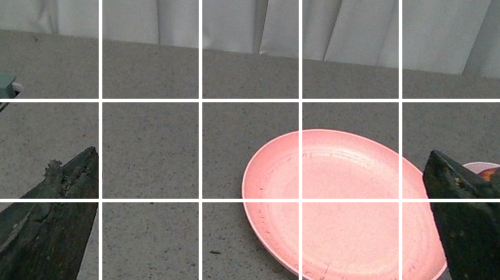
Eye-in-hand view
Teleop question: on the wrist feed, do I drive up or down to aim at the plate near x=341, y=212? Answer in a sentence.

To line up on the plate near x=341, y=212, the camera view shows the gripper should go down.

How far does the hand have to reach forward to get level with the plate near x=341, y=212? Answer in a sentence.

In the pointing direction, the distance still to close between the jaws and the plate near x=341, y=212 is 22.9cm.

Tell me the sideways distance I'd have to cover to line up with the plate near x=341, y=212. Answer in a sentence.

Seen from the wrist camera, the plate near x=341, y=212 is offset from the fingertips by 12.3cm right.

